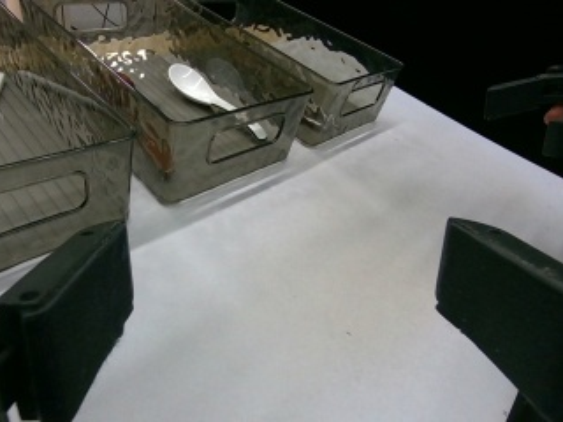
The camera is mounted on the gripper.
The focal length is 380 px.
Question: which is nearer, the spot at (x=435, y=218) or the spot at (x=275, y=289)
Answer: It's the spot at (x=275, y=289).

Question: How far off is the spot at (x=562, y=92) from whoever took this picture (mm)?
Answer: 299 mm, roughly.

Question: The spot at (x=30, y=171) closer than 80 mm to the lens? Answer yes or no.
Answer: no

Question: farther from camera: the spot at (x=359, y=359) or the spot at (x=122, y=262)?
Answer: The spot at (x=359, y=359).

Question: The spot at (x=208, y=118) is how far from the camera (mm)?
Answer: 262 mm, roughly.

